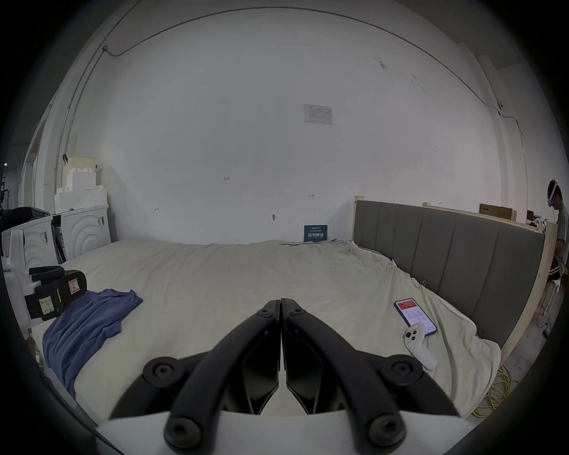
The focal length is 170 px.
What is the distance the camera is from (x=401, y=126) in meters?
1.10

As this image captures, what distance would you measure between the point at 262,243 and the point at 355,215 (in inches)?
26.70

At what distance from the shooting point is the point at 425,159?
116.9 centimetres

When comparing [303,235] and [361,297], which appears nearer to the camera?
[361,297]

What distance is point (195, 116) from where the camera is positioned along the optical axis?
101.2cm

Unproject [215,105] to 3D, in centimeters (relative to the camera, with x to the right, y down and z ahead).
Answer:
(-53.6, -94.7, 100.8)

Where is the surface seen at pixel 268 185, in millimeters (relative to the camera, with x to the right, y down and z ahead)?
(-114, -300, 1155)

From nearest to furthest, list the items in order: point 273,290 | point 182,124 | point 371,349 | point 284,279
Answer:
point 371,349 < point 273,290 < point 284,279 < point 182,124

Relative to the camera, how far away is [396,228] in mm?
654

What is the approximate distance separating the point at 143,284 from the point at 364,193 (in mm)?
1465

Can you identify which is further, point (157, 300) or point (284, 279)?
point (284, 279)

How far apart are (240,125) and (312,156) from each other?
57.7cm

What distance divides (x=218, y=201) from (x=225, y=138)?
1.561 feet

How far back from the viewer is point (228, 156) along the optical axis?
1.10 m

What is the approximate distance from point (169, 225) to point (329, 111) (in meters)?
1.55

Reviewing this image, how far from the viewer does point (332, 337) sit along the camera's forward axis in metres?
0.06

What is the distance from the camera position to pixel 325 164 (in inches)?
45.22

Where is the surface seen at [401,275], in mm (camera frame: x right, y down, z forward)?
(456, 186, 541)

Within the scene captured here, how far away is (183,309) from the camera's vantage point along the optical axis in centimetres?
41.5

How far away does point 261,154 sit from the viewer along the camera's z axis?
1.11m

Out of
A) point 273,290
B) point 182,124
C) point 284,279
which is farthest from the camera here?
point 182,124

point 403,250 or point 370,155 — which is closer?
point 403,250

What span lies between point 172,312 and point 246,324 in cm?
49.4
